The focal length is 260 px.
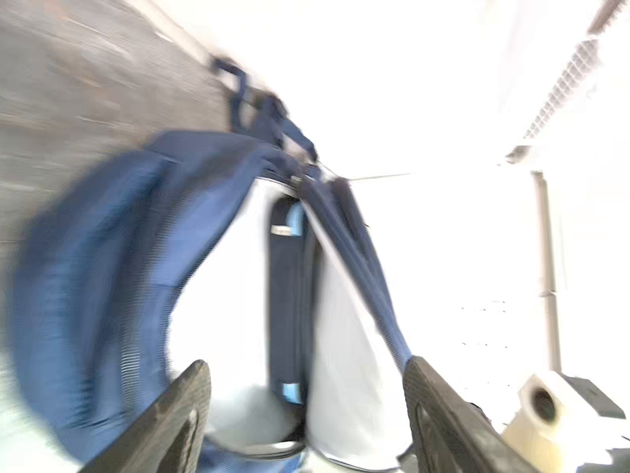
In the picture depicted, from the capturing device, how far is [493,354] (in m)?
0.652

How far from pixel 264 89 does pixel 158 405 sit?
416 millimetres

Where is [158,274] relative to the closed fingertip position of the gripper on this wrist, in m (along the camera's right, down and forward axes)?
(-0.088, -0.027, 0.056)

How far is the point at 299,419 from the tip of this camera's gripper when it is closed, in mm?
274

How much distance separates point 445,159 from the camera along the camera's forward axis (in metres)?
0.665

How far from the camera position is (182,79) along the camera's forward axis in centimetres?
26.6

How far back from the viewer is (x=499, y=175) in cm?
66.7

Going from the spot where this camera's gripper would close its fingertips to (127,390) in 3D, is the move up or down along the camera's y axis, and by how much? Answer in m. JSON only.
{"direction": "down", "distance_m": 0.031}

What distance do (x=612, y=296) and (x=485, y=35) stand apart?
58.6 cm

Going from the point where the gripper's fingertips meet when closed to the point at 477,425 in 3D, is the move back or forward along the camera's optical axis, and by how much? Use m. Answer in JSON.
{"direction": "back", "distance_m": 0.036}

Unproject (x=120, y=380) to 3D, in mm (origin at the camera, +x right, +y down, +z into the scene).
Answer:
(-108, 74, 146)

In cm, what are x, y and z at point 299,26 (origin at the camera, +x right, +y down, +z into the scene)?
(-1.8, -22.6, 29.6)

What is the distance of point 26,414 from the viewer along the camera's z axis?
165mm

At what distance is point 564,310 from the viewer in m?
0.586

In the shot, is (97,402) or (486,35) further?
(486,35)

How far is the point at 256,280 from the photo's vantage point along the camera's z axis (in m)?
0.302

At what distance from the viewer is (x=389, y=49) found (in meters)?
0.325

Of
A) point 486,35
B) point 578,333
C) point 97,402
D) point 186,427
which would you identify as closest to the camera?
point 186,427

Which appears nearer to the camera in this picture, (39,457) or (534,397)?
(39,457)

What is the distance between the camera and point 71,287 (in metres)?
0.142

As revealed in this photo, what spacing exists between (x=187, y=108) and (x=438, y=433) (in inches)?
12.31

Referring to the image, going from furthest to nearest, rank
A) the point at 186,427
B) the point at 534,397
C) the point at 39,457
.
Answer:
the point at 534,397 → the point at 39,457 → the point at 186,427

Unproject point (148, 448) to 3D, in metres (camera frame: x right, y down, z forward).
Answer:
(-0.036, 0.043, 0.058)

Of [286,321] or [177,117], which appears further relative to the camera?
[286,321]

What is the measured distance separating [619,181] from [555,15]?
19.54 inches

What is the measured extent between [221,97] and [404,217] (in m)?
0.584

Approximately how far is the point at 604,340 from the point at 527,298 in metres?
0.135
